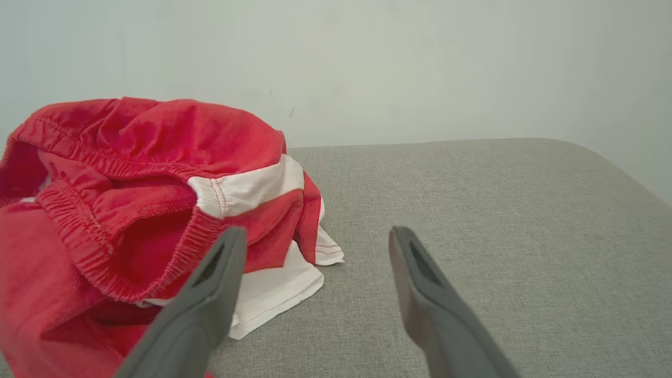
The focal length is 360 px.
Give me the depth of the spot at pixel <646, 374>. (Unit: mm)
~216 millimetres
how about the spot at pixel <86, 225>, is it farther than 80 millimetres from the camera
yes
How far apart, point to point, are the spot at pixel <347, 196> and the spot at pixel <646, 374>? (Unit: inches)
~10.2 inches
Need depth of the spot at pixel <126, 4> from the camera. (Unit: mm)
~539 millimetres
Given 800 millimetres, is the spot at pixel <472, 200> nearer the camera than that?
yes
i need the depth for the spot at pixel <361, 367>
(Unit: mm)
~221 millimetres
